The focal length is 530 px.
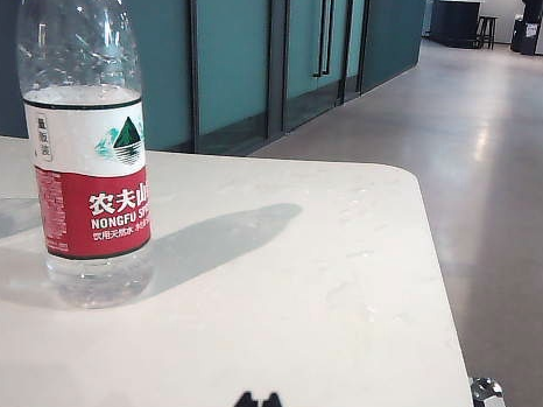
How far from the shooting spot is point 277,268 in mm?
395

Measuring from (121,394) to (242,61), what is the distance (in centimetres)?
326.7

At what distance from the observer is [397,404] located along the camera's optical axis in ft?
0.860

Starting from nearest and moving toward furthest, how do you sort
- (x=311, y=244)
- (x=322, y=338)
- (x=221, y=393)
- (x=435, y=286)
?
(x=221, y=393) → (x=322, y=338) → (x=435, y=286) → (x=311, y=244)

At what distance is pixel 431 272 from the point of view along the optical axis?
0.391 metres

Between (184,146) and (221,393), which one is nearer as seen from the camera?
(221,393)

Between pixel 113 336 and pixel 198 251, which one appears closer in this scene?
pixel 113 336

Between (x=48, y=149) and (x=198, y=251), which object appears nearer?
(x=48, y=149)

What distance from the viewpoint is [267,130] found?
3853 mm

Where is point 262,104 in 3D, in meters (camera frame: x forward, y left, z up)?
(3.727, 0.059, 0.693)

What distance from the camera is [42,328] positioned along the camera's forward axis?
0.322 m

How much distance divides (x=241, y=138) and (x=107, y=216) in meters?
3.249

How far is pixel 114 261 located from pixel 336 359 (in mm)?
145

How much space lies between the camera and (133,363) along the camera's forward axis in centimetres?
29.2

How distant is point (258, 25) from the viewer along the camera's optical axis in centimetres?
348.0

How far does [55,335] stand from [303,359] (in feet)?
0.470

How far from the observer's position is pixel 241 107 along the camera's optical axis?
11.368ft

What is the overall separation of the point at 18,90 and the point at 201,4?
4.105 ft

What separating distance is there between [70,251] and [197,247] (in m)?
0.120

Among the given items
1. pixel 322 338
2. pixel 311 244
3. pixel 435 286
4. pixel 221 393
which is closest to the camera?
pixel 221 393

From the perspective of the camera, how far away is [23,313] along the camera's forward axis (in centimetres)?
33.7

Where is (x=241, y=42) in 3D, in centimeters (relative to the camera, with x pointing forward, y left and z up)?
(332.5, 18.1, 99.6)

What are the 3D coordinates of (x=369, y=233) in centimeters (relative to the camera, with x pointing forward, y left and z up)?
(45.8, -8.6, -2.7)
